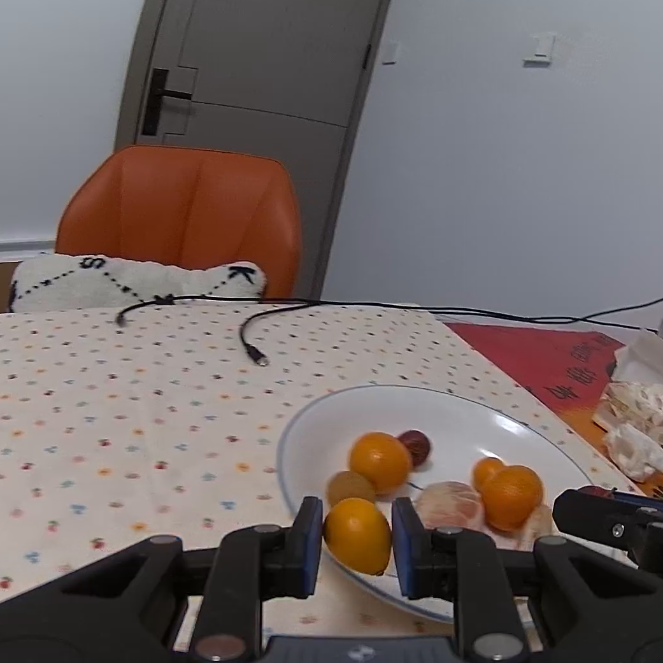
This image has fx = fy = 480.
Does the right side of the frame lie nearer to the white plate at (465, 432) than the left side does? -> Yes
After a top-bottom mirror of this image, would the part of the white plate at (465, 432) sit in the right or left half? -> Right
